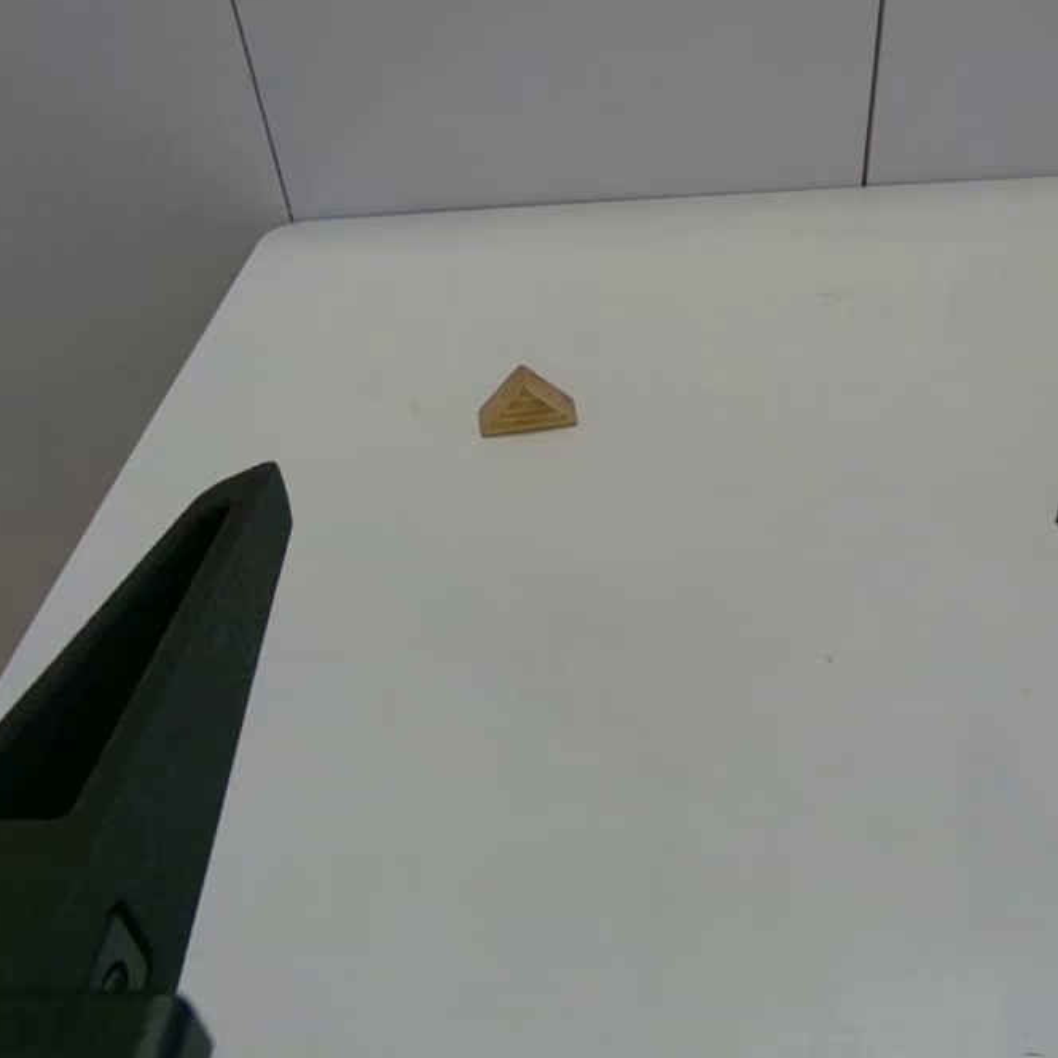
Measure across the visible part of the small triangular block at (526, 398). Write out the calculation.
Actual span ≈ 4.2 cm
Edge pixels: (481, 405), (564, 393)
Span in the image = sqrt((564 - 481)^2 + (405 - 393)^2) = 84 px
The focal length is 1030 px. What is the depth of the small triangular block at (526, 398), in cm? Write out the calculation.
Depth = focal length * actual span / span in the image = 1030 * 4.2 / 84 = 51.5 cm
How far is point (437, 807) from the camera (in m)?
0.344
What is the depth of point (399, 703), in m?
0.379
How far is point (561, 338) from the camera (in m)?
0.573
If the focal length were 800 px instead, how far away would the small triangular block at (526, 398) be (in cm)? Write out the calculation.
Depth = focal length * actual span / span in the image = 800 * 4.2 / 84 = 40.0 cm
